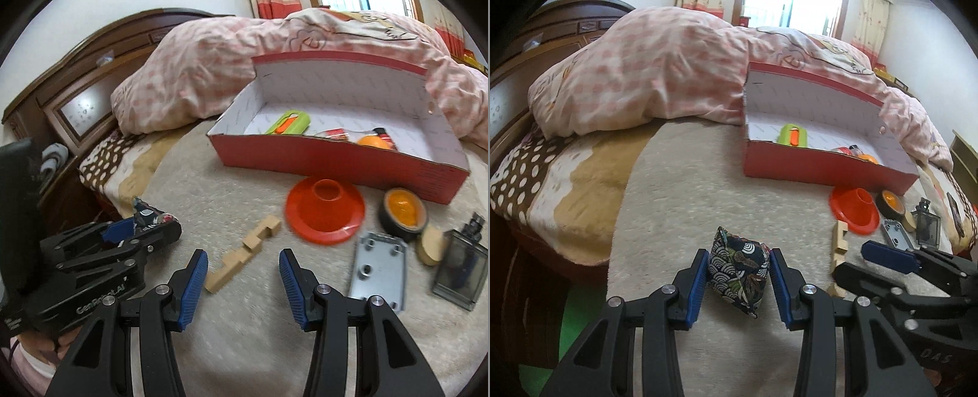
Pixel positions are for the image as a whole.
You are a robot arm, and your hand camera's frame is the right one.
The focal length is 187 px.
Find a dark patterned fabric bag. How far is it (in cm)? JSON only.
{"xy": [738, 275], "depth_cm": 9.3}
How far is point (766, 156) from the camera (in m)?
0.181
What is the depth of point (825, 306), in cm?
6.4
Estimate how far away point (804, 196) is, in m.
0.193
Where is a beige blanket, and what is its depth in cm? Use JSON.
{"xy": [688, 189], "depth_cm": 18.1}
